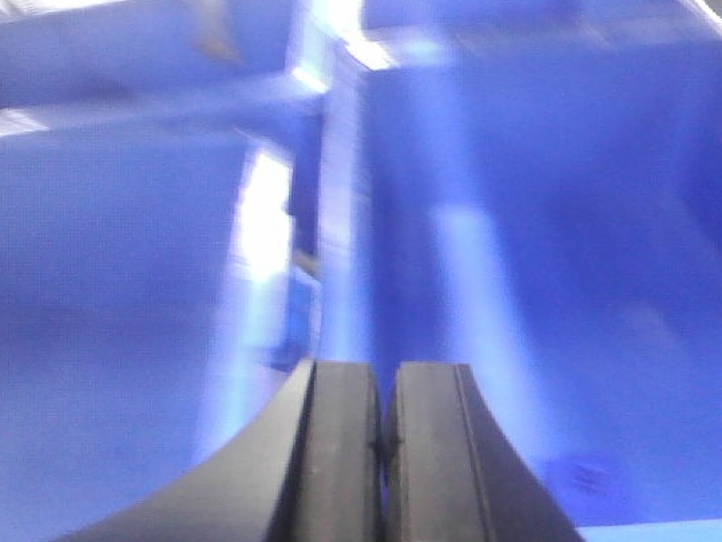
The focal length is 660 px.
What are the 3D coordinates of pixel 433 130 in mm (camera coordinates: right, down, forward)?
(70, -134, 626)

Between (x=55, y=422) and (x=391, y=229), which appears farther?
(x=391, y=229)

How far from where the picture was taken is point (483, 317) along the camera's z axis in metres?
0.56

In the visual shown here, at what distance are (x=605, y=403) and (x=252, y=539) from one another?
1.519 ft

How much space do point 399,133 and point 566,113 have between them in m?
0.16

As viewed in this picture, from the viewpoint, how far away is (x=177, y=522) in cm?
7.1

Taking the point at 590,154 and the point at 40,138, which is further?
the point at 590,154

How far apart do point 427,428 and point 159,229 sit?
0.48 meters

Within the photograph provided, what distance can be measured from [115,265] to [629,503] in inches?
17.00

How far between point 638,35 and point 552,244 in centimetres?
20.0

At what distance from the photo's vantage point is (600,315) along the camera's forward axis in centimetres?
55.4

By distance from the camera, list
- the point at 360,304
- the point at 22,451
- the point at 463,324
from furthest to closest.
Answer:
the point at 463,324, the point at 22,451, the point at 360,304

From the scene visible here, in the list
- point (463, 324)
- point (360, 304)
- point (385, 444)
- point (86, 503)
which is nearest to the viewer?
point (385, 444)

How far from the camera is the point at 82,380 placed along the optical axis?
1.770 ft

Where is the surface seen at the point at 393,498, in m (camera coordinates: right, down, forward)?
(0.004, 0.029, 0.086)

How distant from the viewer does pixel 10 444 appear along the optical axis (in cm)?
49.8

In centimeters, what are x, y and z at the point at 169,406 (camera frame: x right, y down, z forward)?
(-14.7, 10.4, 51.3)

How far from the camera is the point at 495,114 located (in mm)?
616

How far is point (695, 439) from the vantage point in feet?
1.49

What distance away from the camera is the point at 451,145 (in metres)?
0.64

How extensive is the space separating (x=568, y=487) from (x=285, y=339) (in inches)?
6.63

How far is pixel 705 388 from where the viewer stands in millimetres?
486

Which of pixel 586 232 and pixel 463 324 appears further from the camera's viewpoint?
pixel 586 232
